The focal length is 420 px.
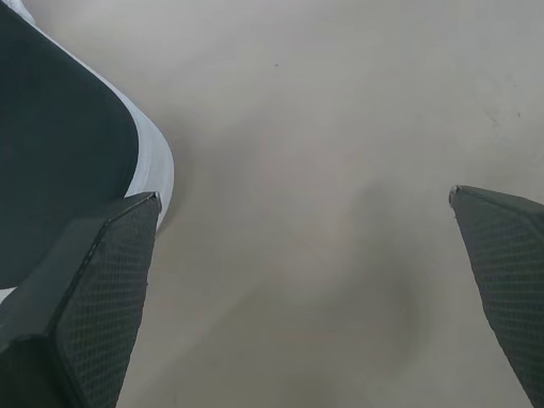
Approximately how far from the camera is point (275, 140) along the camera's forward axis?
0.511 feet

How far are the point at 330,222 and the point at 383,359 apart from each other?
0.046 meters

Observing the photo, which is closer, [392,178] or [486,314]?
[486,314]

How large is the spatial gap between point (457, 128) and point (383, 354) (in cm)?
8.7

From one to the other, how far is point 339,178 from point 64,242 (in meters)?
0.100

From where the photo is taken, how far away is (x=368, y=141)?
15.4 centimetres

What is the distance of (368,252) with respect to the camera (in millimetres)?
137

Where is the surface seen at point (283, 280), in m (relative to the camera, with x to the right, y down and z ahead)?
(0.004, 0.024, 0.134)

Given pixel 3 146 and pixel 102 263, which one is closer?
pixel 102 263

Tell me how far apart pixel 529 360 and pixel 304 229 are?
7.9 centimetres

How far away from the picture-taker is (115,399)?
0.074m

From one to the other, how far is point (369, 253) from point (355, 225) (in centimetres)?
1.1

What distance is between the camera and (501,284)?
8.1 centimetres

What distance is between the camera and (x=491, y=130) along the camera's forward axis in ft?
0.503

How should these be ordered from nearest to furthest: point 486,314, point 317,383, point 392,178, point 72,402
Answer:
1. point 72,402
2. point 486,314
3. point 317,383
4. point 392,178

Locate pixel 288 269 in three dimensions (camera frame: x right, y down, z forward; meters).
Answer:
(0.005, 0.021, 0.136)

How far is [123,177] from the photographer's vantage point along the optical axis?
0.372ft

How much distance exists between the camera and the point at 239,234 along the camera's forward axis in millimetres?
141

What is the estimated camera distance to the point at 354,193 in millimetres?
146

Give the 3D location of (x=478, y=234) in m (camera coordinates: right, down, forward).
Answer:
(0.045, 0.007, 0.091)

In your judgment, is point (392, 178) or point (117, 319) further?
point (392, 178)

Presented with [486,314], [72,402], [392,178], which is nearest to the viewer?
[72,402]

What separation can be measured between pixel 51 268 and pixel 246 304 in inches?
2.88
